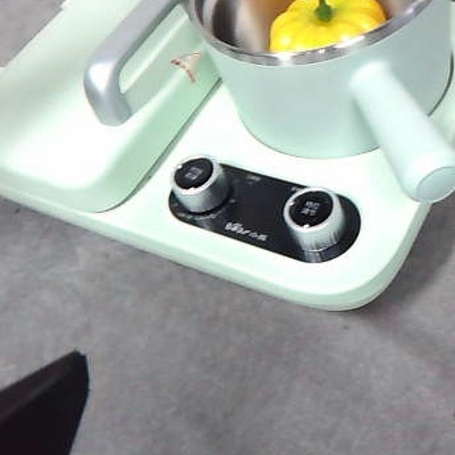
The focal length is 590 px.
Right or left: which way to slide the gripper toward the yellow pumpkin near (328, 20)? right
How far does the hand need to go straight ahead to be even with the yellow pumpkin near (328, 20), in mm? 302
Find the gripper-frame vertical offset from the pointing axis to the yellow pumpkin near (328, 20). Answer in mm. up 57
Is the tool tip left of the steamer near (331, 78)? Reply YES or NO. YES.
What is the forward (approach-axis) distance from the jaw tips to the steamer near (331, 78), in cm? 23.2
